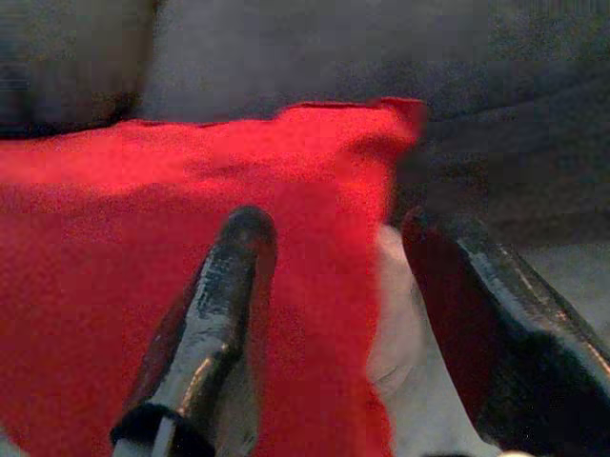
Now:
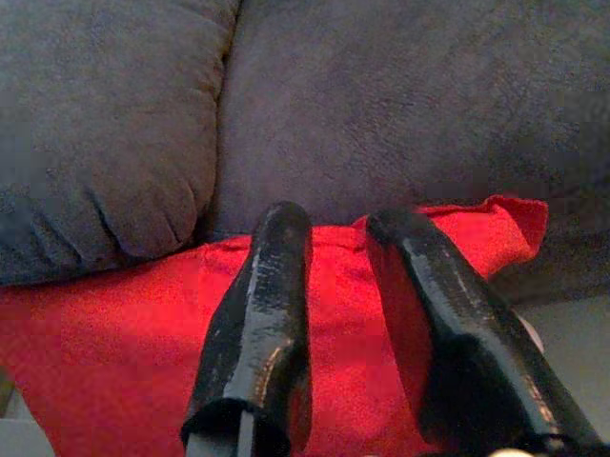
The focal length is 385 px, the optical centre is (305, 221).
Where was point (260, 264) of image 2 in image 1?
on the gripper
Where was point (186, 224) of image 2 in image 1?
[107, 102]
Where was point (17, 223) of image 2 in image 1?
out of view
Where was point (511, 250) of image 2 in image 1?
[369, 133]
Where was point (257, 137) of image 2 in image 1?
[191, 41]
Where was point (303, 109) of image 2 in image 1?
[235, 20]
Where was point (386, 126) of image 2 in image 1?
[300, 37]
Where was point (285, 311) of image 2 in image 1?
on the gripper
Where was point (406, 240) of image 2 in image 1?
on the gripper
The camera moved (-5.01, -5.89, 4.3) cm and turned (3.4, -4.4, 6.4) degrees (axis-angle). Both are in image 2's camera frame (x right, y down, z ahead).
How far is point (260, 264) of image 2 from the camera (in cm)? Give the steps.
Match in image 1: it moves with the camera, so can't triangulate
Depth by eye ≈ 6.8 cm
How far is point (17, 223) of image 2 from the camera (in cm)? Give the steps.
Match in image 1: out of view, so can't triangulate
Depth by eye ≈ 20.5 cm
